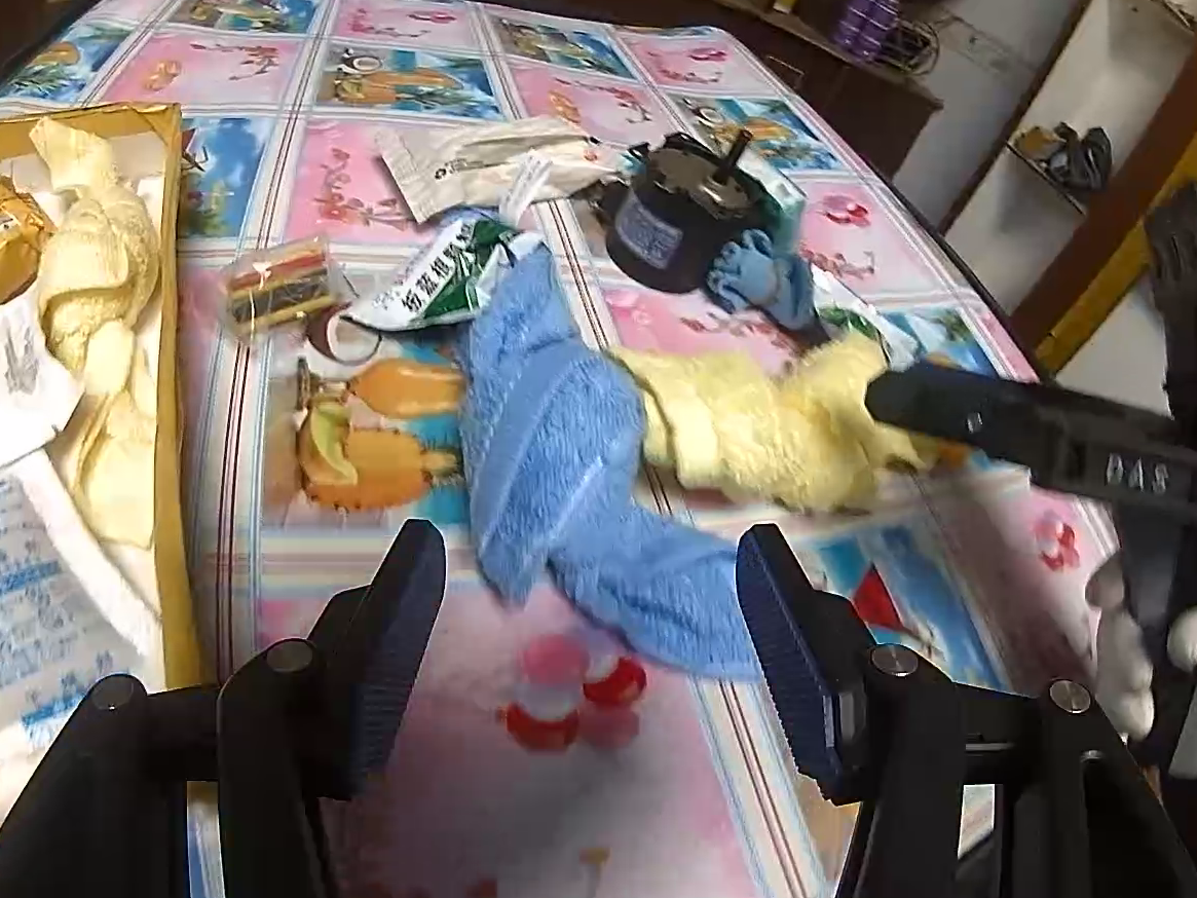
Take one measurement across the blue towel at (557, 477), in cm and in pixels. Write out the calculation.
Real size ~ 12.8 cm
Opposite edges: (465, 328), (673, 665)
Size in the image = sqrt((673 - 465)**2 + (665 - 328)**2) = 396 px
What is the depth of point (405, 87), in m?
0.397
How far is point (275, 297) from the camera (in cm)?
21.7
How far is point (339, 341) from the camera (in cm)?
23.2
